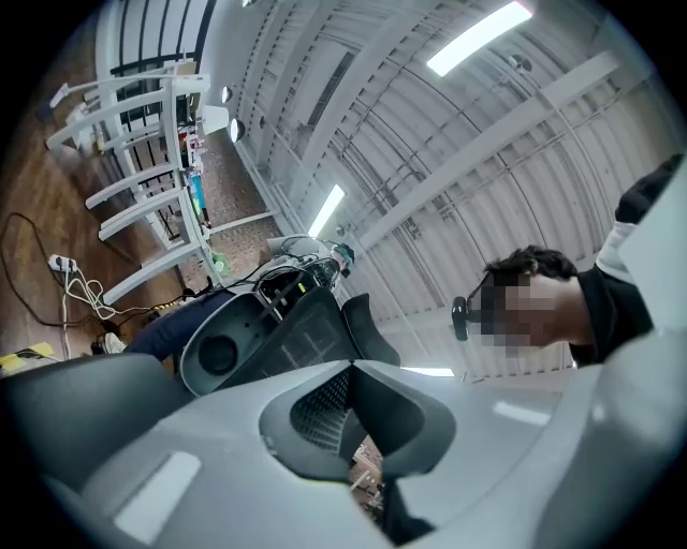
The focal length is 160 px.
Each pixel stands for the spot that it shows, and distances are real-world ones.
the point at column 252, row 178 to the point at column 196, row 279 straight line ... 2.84 meters.
closer one (the point at column 433, row 188, the point at column 196, row 279) ... The point at column 433, row 188.
deeper object, the point at column 442, row 288 vs the point at column 242, row 218 ... The point at column 242, row 218.
3D distance between the point at column 229, row 180 and the point at column 242, row 218 ... 1.26 meters.
